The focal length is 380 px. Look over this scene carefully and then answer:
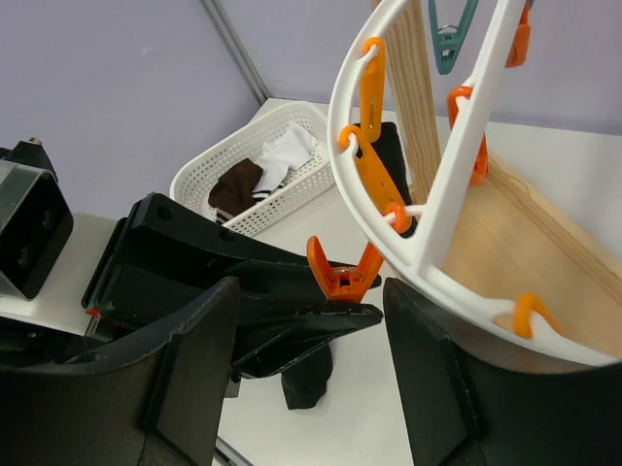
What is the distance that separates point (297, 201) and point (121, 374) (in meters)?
0.681

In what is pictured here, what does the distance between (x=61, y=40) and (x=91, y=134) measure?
0.533ft

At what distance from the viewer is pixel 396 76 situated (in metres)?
0.432

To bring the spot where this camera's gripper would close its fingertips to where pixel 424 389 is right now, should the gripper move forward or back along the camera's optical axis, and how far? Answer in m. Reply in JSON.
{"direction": "back", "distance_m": 0.054}

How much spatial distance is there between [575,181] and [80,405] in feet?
2.309

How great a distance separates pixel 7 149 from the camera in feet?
0.489

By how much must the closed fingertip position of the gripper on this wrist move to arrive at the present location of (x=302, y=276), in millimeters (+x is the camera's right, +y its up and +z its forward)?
(-4, -1, 47)

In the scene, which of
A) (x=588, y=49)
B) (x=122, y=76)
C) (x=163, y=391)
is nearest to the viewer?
(x=163, y=391)

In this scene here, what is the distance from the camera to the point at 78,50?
0.672 m

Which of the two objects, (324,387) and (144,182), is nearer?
(324,387)

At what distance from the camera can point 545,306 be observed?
0.505 m

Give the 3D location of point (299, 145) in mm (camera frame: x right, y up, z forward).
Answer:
(-33, 199, 821)

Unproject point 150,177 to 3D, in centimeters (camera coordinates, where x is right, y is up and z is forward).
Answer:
(-37.2, 13.6, 85.6)

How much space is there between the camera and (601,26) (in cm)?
50.2

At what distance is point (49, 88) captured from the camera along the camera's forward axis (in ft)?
2.144

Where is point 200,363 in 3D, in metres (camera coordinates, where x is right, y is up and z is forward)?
(-0.031, -0.034, 0.101)

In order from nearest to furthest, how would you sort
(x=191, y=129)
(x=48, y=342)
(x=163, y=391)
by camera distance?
(x=163, y=391) → (x=48, y=342) → (x=191, y=129)

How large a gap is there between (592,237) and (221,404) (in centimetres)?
53.4

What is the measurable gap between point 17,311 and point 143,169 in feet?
2.468

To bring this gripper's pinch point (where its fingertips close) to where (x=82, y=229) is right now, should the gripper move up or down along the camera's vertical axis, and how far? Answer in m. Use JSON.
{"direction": "up", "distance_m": 0.023}

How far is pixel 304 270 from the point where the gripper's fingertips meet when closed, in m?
0.047

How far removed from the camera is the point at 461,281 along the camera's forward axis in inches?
22.18

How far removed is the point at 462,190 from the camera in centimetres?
14.2

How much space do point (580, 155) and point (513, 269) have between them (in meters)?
0.237

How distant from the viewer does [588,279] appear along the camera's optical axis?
1.647ft

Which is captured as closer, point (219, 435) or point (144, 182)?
point (219, 435)

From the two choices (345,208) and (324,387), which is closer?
(324,387)
